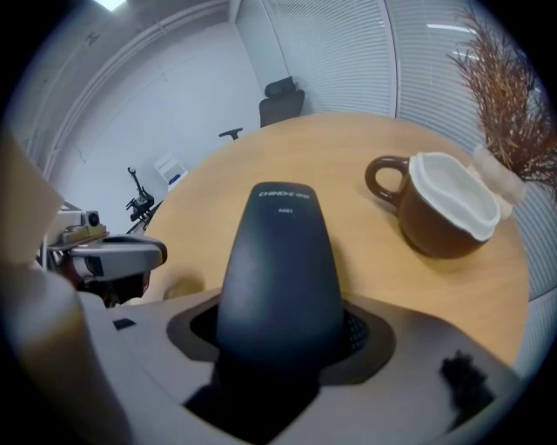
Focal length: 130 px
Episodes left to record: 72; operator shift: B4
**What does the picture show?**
A wrist-camera view of a round wooden table with a handled cup and dried plants on it, a dark device in front, and an office chair behind.

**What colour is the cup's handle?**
Dark brown.

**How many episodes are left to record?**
There are 72 episodes left to record.

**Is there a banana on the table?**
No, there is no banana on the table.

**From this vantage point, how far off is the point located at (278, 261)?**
The range from the camera to the point located at (278, 261) is 2.7in.

